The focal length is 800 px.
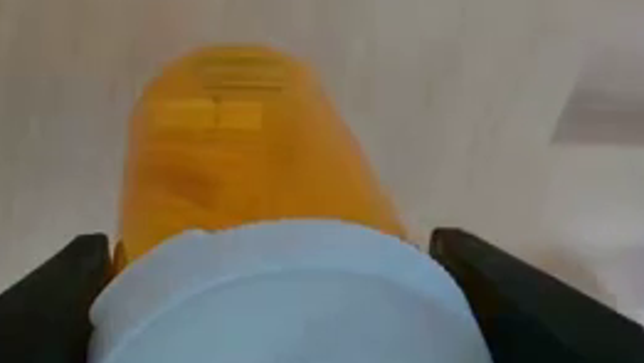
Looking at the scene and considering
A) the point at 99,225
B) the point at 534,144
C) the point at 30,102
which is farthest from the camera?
the point at 534,144

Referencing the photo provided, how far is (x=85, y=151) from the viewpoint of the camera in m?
0.155

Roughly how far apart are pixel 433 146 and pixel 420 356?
0.409 feet

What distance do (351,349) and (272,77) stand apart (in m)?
0.056

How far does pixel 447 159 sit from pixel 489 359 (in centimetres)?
12.5

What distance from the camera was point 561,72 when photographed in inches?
11.17

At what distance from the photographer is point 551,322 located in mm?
82

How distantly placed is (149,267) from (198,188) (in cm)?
1.8

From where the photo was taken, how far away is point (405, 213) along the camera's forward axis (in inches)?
8.40

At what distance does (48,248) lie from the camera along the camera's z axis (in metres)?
0.163

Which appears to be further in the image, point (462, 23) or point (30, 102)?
point (462, 23)

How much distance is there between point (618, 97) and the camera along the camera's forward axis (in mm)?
307

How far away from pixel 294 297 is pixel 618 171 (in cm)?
28.2

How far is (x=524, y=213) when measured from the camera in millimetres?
321

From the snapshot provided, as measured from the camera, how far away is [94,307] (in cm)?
8.3

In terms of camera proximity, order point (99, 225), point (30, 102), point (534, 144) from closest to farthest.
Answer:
point (30, 102), point (99, 225), point (534, 144)

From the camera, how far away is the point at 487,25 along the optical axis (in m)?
0.191

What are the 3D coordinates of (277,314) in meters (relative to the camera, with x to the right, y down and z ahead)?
(-0.005, 0.013, 0.078)

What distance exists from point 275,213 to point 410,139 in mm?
114

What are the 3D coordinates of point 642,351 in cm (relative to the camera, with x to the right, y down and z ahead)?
(2.8, 1.5, 7.7)

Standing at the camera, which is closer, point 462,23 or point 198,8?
point 198,8

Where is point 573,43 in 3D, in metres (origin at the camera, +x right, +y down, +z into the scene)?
(0.081, -0.046, 0.279)
